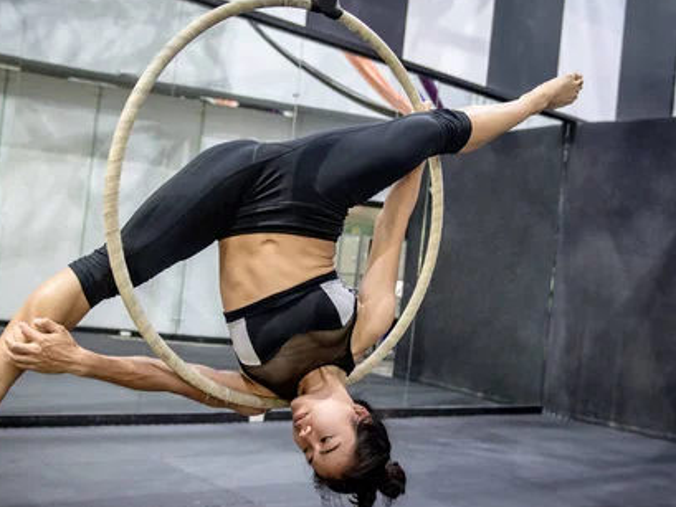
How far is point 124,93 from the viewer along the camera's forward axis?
5704 millimetres

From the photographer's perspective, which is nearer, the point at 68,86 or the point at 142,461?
the point at 142,461

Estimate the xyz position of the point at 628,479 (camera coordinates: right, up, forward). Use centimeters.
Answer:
(171, -133, 452)

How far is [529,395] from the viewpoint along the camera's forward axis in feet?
21.9

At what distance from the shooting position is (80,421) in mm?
4451

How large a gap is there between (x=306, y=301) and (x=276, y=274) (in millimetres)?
115

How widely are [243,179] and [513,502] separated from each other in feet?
7.87

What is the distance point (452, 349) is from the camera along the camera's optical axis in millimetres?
7199

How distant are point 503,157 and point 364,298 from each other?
4725mm

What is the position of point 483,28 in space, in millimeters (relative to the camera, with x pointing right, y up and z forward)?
(1075, 1658, 5782)

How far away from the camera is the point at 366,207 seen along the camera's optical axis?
655cm

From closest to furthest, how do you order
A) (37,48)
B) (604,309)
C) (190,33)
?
(190,33)
(37,48)
(604,309)

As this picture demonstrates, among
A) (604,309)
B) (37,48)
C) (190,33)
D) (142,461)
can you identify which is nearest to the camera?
(190,33)

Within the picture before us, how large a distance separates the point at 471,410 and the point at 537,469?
1722mm

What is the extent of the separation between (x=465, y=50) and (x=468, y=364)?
2.84 meters

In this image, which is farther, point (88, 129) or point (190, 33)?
point (88, 129)

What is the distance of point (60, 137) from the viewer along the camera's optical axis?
5.27 m

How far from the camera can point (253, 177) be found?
7.51 feet

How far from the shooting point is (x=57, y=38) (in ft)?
17.4

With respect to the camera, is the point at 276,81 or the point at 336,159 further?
the point at 276,81

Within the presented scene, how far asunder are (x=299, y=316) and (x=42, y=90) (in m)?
3.68

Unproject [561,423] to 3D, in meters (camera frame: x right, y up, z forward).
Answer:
(1.80, -1.37, 6.24)

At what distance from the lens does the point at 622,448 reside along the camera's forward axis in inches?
213
